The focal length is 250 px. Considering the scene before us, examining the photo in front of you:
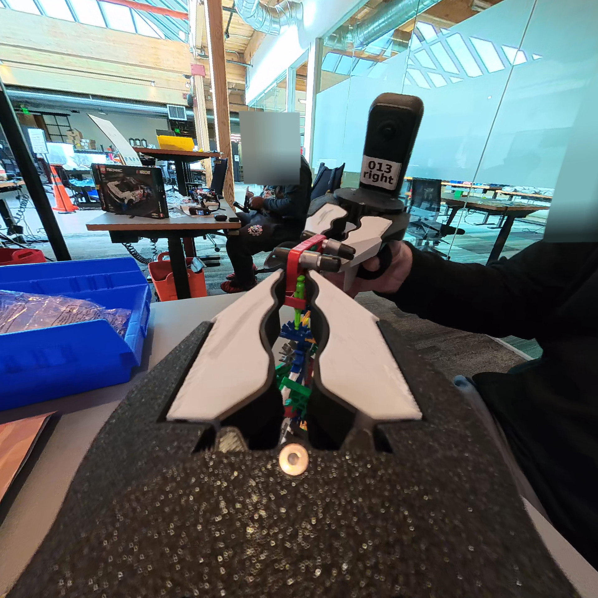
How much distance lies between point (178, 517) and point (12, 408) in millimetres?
391

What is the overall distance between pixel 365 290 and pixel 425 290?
4.48 inches

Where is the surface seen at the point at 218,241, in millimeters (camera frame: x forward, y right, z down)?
(3313, -1059, -755)

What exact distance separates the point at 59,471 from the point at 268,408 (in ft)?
0.945

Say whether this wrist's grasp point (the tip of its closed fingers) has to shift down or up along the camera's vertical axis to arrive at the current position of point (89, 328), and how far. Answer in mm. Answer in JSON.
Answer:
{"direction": "down", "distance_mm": 46}

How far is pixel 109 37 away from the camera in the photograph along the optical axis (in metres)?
4.532

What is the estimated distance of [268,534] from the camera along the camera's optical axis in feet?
0.137

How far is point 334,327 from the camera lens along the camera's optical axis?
0.302 feet

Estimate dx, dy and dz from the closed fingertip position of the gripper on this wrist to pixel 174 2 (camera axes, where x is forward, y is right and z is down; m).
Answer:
(3.999, -2.053, -4.887)

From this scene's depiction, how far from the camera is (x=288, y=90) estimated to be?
425.3 cm

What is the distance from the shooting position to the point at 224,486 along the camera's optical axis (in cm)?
4.7

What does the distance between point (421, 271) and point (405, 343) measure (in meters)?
0.292

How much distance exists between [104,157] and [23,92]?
1645 mm

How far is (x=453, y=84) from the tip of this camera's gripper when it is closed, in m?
2.426

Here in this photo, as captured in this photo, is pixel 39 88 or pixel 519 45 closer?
pixel 519 45

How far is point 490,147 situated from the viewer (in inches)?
62.63

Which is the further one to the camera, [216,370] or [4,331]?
[4,331]

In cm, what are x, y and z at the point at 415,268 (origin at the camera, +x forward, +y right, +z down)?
(33.3, 15.5, -4.1)

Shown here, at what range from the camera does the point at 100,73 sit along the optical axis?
4.693 meters

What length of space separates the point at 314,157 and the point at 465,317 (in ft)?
13.428

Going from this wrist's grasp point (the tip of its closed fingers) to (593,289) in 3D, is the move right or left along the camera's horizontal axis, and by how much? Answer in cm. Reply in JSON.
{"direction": "right", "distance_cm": 34.9}

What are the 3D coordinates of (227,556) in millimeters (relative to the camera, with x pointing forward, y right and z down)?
(40, -11, 41)

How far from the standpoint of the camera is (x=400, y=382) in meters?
0.072

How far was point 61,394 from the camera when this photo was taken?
0.962 ft

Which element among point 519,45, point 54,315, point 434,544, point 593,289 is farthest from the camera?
point 519,45

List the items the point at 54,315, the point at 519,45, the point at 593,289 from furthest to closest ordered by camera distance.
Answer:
the point at 519,45 → the point at 54,315 → the point at 593,289

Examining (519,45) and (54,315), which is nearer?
(54,315)
